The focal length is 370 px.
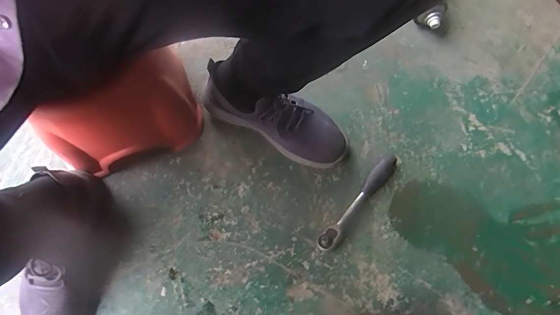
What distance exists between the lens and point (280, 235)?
59.1cm

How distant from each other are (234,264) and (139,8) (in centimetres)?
38.4

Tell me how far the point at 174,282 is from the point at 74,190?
20.8cm

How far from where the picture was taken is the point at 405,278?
559 millimetres

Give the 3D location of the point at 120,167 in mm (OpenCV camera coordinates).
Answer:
(-274, 16, 630)

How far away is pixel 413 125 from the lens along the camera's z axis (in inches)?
25.27

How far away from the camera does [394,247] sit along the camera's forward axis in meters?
0.578

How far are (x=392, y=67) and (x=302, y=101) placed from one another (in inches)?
7.81

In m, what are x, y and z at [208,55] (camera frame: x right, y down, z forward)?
(-0.141, -0.202, 0.724)

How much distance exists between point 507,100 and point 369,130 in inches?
9.94

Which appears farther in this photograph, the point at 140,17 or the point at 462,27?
the point at 462,27

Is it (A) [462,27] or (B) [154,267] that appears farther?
(A) [462,27]

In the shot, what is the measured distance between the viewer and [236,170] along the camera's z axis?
0.629 m

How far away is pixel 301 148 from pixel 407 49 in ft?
0.991

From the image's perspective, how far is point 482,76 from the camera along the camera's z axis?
26.52 inches

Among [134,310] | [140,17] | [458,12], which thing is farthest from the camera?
[458,12]

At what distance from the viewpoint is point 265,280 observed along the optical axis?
1.858 feet

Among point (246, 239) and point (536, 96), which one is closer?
point (246, 239)

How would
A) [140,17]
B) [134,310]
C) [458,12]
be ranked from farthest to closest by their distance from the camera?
[458,12] → [134,310] → [140,17]

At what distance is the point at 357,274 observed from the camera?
0.568 meters

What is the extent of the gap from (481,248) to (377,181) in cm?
18.4

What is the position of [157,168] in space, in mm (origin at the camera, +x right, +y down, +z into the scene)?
(-214, 18, 642)

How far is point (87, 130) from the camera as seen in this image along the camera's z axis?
52.5cm
